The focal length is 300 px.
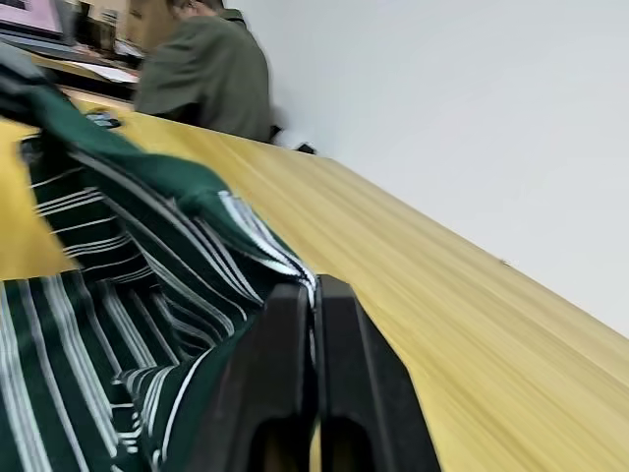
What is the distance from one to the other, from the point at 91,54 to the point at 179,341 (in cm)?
149.4

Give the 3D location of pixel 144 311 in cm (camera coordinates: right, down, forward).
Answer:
(-13.5, 4.4, 23.7)

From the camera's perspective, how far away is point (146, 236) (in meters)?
0.14

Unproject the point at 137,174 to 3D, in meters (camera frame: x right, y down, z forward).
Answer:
(-0.074, -0.034, 0.124)

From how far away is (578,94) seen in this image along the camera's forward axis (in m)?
0.60

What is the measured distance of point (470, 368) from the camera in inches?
13.54

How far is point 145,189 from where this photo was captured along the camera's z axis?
0.408 feet

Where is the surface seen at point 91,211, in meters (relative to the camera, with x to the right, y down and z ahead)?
(-0.148, -0.029, 0.199)

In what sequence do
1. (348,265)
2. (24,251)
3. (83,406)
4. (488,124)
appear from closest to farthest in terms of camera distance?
(83,406)
(24,251)
(348,265)
(488,124)

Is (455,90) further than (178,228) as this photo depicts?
Yes

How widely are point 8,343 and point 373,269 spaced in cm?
40.8

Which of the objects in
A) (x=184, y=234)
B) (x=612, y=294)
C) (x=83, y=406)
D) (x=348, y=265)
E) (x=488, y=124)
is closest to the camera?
(x=184, y=234)

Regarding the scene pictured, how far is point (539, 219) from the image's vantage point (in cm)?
66.9

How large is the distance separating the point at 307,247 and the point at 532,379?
1.101 feet

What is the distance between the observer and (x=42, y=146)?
17.2 cm

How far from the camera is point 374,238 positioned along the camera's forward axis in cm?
58.4

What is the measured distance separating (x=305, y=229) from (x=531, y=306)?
1.442 ft

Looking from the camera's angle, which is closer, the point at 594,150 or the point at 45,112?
the point at 45,112

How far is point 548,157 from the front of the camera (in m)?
0.65

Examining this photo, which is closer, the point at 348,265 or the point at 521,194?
the point at 348,265

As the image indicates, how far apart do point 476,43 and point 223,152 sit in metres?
0.68

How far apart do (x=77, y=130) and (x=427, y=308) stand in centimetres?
41.6

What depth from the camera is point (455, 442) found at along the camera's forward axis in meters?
0.25
